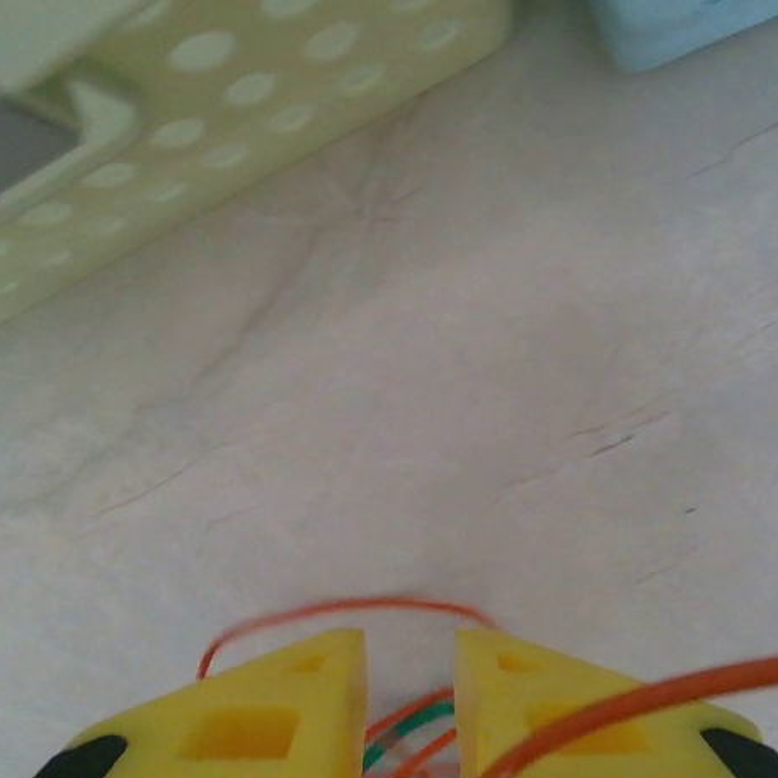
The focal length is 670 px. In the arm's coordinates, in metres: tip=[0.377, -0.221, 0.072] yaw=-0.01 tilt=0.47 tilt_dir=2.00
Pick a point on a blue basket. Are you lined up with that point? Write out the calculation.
Blue basket: pixel (649, 33)
Going straight down, the gripper lands at: (459, 568)
Error right in the image ≈ 0.036 m
Error up in the image ≈ 0.098 m
Image right, in the arm's axes = (cos(yaw), sin(yaw)) = (cos(-0.01), sin(-0.01)) = (1.000, -0.010)
Image up, in the arm's axes = (-sin(yaw), cos(yaw)) = (0.010, 1.000)
Move = error right × image right + error up × image up = 0.036 × (1.000, -0.010) + 0.098 × (0.010, 1.000) = (0.037, 0.098) m
Goal = tip + move = (0.377, -0.221) + (0.037, 0.098) = (0.414, -0.123) m
Distance to move = √(0.037² + 0.098²) = 0.105 m
Lined up (within 0.02 m)? 0.105 ≥ 0.02, so no
